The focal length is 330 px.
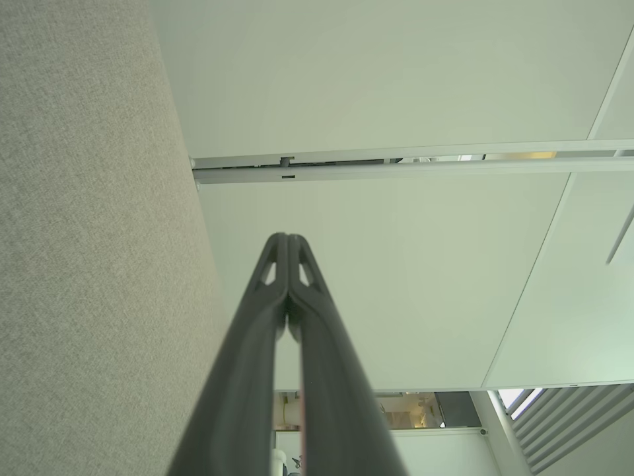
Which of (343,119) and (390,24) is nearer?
(390,24)

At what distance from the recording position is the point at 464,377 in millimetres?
1338

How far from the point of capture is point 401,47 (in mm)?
678

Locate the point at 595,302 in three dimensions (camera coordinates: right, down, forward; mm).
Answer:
(882, 204, 1106)

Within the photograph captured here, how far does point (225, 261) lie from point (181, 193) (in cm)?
64.4

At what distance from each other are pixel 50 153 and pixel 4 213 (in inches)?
1.84

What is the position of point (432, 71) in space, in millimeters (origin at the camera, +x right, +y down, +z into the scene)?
(248, -360, 708)

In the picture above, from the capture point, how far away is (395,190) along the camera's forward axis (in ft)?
2.87

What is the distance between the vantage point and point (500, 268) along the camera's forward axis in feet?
3.35

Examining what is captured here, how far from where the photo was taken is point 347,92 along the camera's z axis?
0.73 m

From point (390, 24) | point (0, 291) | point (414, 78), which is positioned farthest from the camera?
point (414, 78)

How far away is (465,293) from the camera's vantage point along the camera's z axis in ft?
3.55

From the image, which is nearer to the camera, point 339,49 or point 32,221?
point 32,221

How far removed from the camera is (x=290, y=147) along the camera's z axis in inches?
31.38

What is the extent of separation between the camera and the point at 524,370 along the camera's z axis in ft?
4.27

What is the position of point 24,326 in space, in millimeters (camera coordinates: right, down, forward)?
(-159, 49, 154)

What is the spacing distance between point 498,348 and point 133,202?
1342 mm

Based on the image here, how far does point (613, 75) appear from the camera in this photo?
2.371ft

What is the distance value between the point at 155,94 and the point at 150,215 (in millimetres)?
127

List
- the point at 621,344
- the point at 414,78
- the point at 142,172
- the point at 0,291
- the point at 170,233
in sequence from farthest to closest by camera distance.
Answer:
the point at 621,344 > the point at 414,78 > the point at 170,233 > the point at 142,172 > the point at 0,291

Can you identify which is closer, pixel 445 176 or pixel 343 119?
pixel 343 119

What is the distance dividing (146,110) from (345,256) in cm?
77.9

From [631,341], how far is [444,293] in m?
0.73
